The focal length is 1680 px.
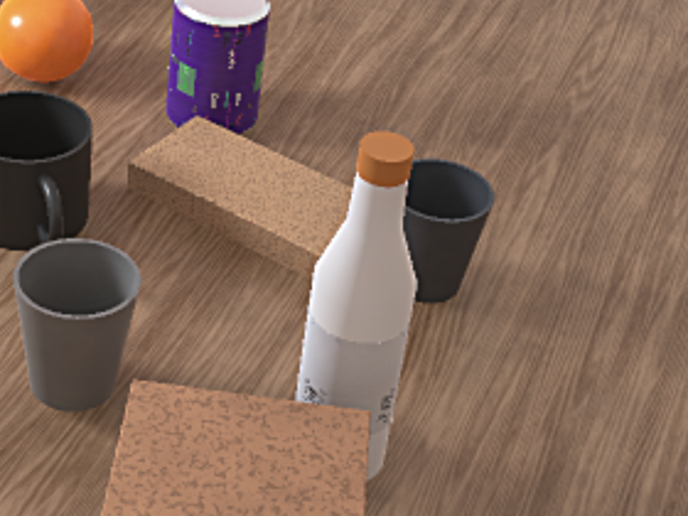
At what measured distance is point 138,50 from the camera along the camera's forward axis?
4.630 ft

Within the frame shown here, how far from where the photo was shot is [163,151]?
1254mm

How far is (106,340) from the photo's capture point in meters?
1.02

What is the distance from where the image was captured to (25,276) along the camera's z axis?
3.413 ft

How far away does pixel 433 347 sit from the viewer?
1153 mm

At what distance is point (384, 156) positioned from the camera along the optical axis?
36.00 inches

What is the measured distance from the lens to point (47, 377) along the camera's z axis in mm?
1040
